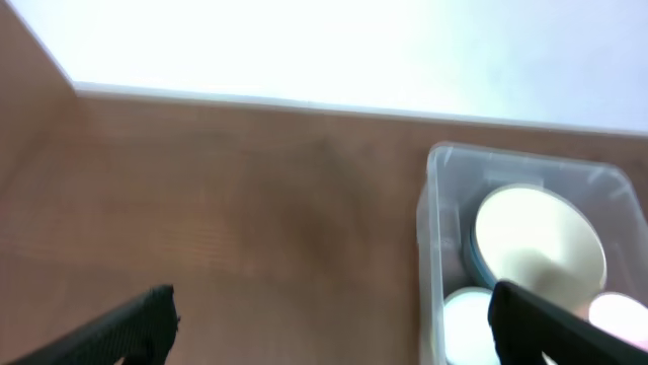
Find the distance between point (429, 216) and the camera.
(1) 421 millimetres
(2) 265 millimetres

(1) 421 millimetres

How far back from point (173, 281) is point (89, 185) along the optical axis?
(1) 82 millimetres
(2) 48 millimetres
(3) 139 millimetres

(1) 82 millimetres

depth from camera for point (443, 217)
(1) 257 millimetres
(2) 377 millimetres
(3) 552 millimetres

(3) 552 millimetres

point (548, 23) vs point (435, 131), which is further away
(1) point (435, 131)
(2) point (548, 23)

(1) point (435, 131)

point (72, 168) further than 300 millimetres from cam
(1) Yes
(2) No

(1) Yes

